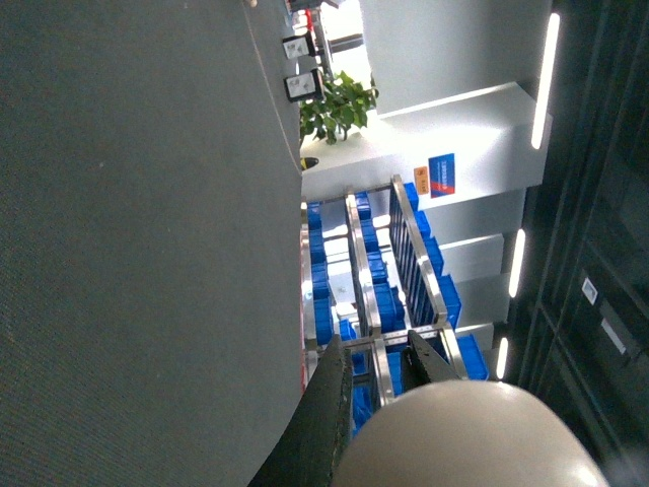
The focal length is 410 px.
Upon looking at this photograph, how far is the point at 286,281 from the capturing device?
88.7 cm

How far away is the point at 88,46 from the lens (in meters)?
0.346

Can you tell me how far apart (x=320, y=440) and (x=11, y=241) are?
241 mm

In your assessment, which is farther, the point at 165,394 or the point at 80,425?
the point at 165,394

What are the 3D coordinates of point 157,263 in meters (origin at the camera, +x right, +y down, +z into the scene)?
(-0.165, 0.010, 0.381)

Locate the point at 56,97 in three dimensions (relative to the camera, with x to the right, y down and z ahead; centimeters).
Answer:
(-20.0, -11.1, 29.2)

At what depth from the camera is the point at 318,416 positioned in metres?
0.079

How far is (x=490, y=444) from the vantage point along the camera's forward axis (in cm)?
6.6

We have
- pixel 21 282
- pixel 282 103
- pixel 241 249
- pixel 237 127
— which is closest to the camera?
pixel 21 282

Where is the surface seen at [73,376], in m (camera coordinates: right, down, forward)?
(-0.163, 0.078, 0.253)

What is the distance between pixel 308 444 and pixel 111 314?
278 mm

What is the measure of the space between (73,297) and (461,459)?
0.278 metres

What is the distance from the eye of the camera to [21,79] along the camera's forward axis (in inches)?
10.42

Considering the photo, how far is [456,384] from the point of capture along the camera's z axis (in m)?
0.080

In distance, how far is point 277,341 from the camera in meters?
0.732

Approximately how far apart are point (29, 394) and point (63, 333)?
0.134ft

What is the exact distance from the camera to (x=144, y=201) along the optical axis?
1.255ft

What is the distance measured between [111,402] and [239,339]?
273 millimetres

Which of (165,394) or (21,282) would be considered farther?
(165,394)

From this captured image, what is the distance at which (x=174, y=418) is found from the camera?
353 millimetres

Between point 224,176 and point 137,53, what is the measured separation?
235 mm

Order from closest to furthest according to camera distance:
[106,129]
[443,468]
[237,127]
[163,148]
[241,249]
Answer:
[443,468] → [106,129] → [163,148] → [241,249] → [237,127]
